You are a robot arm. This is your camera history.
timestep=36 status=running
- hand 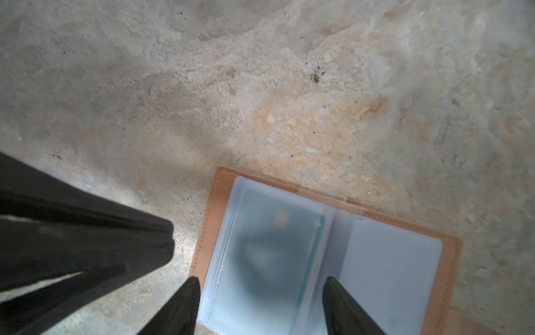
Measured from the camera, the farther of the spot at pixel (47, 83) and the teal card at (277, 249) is the spot at pixel (47, 83).
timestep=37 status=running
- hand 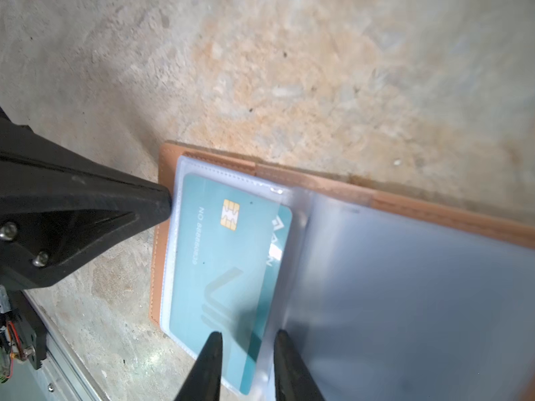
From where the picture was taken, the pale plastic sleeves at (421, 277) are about 0.070 metres away.
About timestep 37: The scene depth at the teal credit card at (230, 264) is 0.094 metres.
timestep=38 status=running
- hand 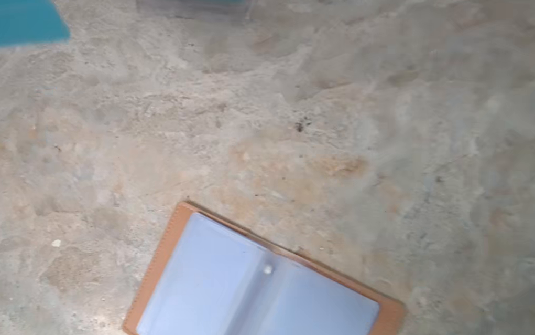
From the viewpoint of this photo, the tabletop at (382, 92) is 0.281 metres away.
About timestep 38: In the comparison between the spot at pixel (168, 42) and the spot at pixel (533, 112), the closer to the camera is the spot at pixel (533, 112).
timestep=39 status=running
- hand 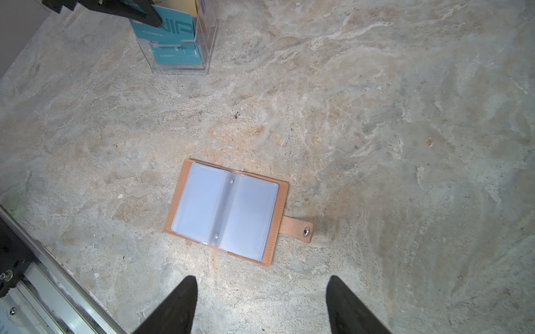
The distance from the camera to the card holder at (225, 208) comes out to 0.254 metres.
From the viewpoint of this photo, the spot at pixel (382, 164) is 0.245 metres away.
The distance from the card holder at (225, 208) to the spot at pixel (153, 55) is 0.277 metres.
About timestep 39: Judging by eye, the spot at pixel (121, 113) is 0.332 metres from the camera.
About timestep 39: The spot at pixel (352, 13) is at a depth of 0.297 metres.
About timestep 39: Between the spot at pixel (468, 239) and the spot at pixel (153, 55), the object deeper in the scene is the spot at pixel (153, 55).
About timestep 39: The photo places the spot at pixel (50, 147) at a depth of 0.344 metres.
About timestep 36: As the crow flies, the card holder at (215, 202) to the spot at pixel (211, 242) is 0.025 metres.
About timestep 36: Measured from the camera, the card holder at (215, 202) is 0.132 metres away.
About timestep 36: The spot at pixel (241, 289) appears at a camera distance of 0.122 metres.
